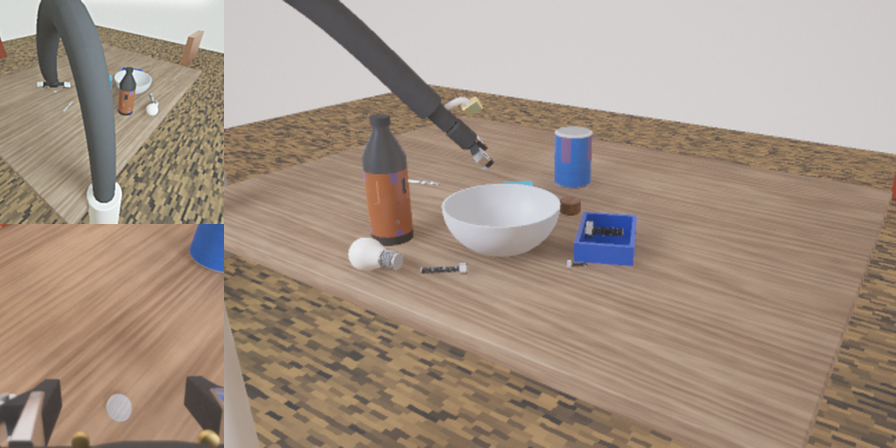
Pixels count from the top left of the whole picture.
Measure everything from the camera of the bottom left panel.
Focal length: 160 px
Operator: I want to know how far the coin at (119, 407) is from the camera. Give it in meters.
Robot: about 0.113 m
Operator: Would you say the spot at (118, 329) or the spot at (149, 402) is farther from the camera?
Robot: the spot at (118, 329)
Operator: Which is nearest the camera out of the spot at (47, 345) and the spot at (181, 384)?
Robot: the spot at (181, 384)
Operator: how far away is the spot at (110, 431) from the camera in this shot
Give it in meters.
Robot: about 0.108 m
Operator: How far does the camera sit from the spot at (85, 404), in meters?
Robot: about 0.117 m
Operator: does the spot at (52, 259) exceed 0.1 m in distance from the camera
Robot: yes
